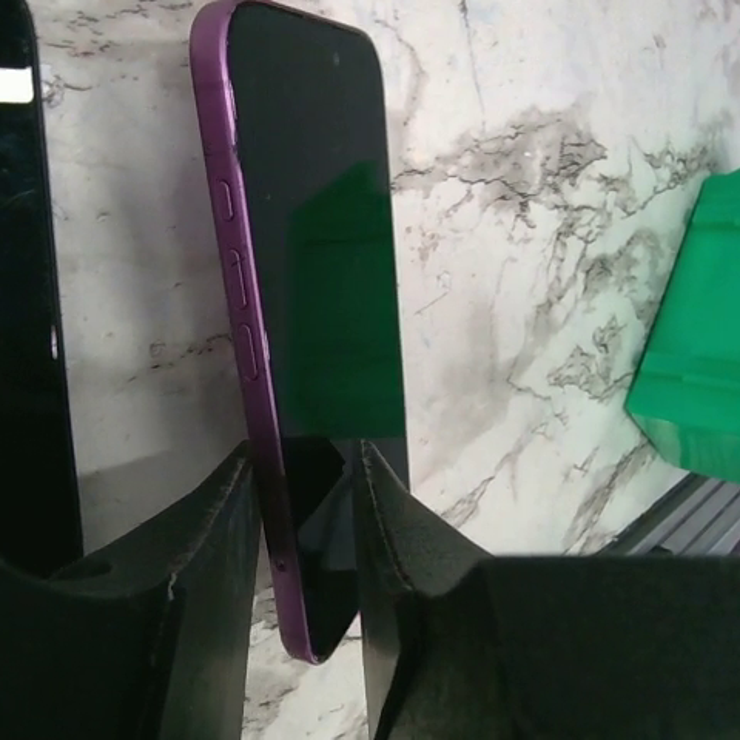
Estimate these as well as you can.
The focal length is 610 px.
<question>find the forward offset of the phone at (287, 80) from the fingertips along the approach axis
a. 0.04 m b. 0.03 m c. 0.02 m d. 0.06 m</question>
<answer>a</answer>
